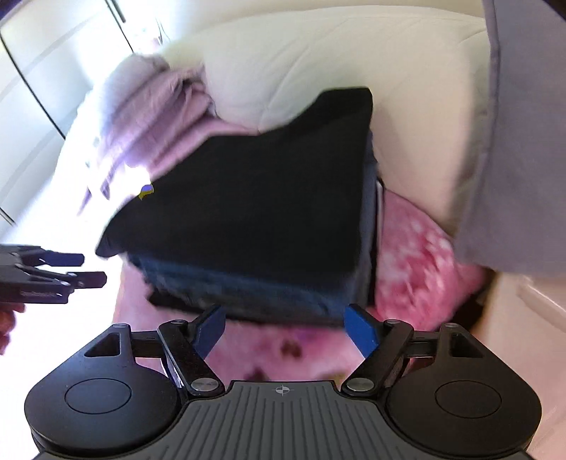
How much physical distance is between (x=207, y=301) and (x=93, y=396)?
0.894 ft

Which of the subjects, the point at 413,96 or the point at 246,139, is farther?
the point at 246,139

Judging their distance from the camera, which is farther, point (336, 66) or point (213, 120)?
point (213, 120)

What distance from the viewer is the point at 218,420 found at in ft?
0.151

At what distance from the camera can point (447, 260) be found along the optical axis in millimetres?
285

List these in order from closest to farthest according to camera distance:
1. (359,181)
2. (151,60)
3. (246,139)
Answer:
1. (359,181)
2. (246,139)
3. (151,60)

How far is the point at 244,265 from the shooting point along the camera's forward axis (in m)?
0.233

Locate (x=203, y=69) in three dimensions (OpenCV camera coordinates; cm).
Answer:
(-18.6, -45.7, 56.1)

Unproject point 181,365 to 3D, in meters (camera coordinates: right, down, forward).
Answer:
(-0.026, 0.033, 0.063)

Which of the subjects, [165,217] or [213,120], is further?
[213,120]

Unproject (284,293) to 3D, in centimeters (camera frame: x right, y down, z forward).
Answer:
(0.9, 4.5, 23.6)

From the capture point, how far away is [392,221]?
0.328 m

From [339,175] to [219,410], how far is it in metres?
0.216

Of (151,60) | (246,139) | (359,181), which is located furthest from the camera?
(151,60)

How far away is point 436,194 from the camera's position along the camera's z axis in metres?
0.300

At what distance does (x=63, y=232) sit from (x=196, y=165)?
0.655m

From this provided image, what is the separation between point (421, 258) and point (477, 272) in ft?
0.553

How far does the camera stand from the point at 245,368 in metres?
0.288

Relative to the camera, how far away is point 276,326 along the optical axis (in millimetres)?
303

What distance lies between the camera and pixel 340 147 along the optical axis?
242mm

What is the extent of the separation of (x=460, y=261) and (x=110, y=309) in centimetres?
58.6

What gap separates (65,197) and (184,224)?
670mm

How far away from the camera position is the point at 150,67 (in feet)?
1.852
